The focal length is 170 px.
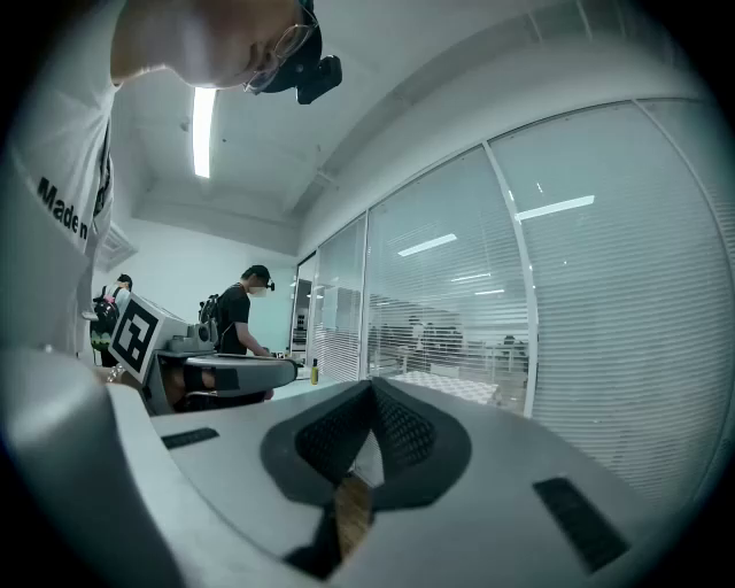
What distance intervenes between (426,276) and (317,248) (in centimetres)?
175.1

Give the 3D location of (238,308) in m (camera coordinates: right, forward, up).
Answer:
(-0.929, 1.035, -0.106)

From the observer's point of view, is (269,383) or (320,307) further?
(320,307)

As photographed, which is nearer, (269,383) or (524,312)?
(269,383)

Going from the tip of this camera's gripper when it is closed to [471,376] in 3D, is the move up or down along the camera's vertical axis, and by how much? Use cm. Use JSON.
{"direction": "down", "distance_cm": 33.2}

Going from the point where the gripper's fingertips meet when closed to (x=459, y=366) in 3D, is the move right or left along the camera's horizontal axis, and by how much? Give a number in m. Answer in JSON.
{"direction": "right", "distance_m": 0.433}

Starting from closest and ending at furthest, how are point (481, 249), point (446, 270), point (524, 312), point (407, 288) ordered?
point (524, 312) < point (481, 249) < point (446, 270) < point (407, 288)

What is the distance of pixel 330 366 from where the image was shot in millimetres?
1567

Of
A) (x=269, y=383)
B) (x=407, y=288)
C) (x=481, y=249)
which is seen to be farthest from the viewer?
(x=407, y=288)

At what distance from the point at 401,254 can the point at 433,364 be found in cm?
71.2

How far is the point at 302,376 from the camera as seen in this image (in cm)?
136.7

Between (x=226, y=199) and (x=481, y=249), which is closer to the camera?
(x=481, y=249)

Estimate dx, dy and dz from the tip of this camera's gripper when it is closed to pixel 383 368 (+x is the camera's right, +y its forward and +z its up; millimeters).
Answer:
(84, 996, -447)

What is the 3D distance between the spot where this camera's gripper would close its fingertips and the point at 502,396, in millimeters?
829

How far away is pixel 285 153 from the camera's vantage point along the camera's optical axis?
1771 millimetres

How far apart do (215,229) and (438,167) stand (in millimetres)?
3307

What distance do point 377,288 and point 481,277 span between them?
713 millimetres

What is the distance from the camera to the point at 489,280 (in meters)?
0.70

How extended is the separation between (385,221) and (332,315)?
998 mm

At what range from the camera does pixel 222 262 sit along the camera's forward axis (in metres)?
2.28

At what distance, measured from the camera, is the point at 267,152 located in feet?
5.97

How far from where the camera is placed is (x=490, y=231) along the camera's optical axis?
71.8 cm

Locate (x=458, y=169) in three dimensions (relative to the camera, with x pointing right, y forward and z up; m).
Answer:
(0.539, 0.872, 0.766)

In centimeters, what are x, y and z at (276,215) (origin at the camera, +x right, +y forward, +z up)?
(-178.4, 285.5, 146.1)

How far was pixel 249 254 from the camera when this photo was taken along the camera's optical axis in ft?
8.36

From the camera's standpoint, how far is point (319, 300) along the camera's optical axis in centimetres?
194.6

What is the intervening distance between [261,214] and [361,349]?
3035 mm
